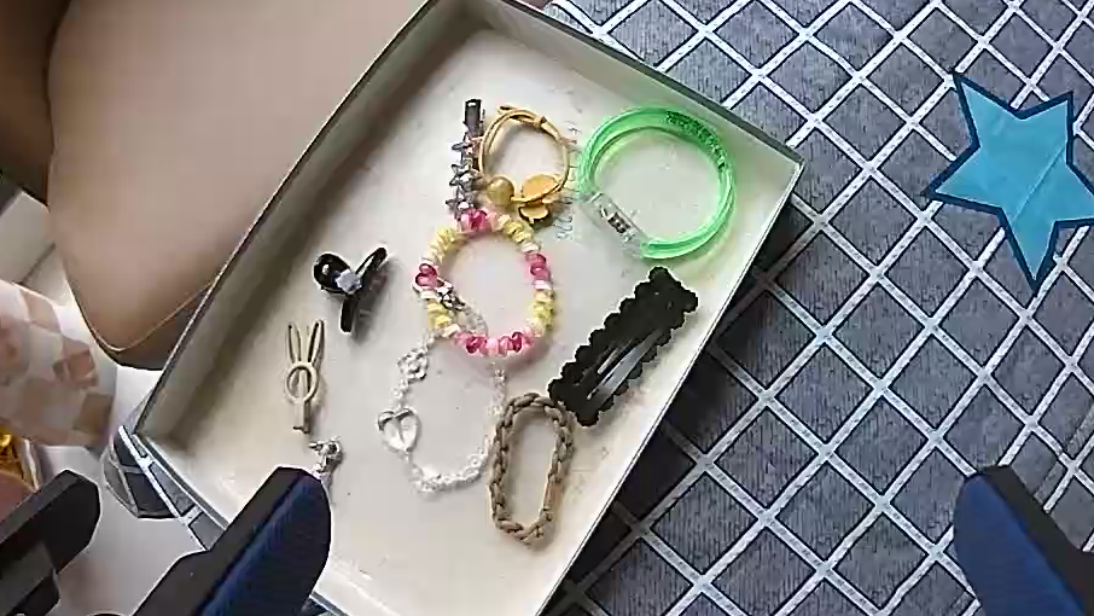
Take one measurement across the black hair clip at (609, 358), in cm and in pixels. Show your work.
Physical size ≈ 7.9 cm
Edge pixels: (566, 408), (677, 282)
Size in pixels = √((677 − 566)² + (408 − 282)²) = 168 px
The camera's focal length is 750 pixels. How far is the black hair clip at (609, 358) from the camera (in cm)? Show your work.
Distance from the camera = focal length × physical size / size in pixels = 750 × 7.9 / 168 = 35.3 cm
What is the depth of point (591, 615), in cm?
32.1
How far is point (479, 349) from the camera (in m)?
0.334
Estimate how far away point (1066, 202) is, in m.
0.390
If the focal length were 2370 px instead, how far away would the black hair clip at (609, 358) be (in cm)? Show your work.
Distance from the camera = focal length × physical size / size in pixels = 2370 × 7.9 / 168 = 111.4 cm
